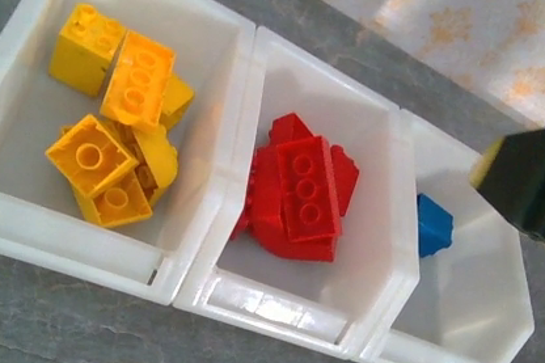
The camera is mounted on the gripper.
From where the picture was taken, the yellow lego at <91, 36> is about 304mm away.
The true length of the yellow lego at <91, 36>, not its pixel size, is 48mm.
